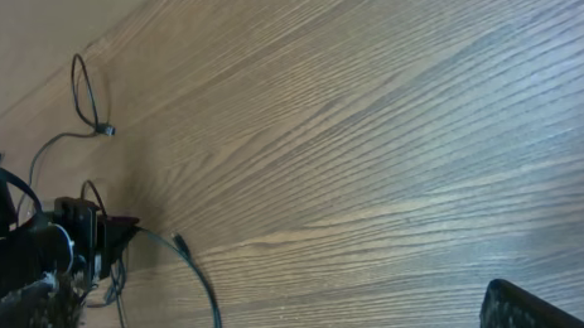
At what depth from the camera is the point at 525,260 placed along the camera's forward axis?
34.8 cm

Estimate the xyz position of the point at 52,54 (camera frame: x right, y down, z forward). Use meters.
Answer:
(-0.407, -0.185, 0.678)

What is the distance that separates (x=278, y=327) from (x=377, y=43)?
13.15 inches

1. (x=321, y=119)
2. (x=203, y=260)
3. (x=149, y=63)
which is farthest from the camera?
(x=149, y=63)

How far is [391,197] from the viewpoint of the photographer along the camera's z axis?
0.407 m

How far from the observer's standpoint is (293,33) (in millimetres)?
464

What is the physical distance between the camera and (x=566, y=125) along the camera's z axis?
33.0cm

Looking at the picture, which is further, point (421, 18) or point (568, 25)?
point (421, 18)

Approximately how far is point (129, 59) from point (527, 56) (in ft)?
1.736

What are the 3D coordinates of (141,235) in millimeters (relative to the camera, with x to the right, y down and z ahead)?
(-221, 105, 603)

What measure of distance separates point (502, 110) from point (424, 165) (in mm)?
83

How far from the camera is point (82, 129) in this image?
26.81 inches

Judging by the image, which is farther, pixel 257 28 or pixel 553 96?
pixel 257 28

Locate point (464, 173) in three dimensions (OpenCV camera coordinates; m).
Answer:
(0.156, 0.008, 0.371)

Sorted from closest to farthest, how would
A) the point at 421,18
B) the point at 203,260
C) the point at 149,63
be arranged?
the point at 421,18 < the point at 203,260 < the point at 149,63

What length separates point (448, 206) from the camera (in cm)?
37.9

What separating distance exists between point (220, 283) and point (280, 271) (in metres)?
0.096

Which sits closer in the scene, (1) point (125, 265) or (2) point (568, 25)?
(2) point (568, 25)

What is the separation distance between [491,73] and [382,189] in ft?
0.475

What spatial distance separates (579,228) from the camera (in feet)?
1.075

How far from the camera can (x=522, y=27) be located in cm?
34.5

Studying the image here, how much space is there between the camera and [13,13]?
1.816 ft

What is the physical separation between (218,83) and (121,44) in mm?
216
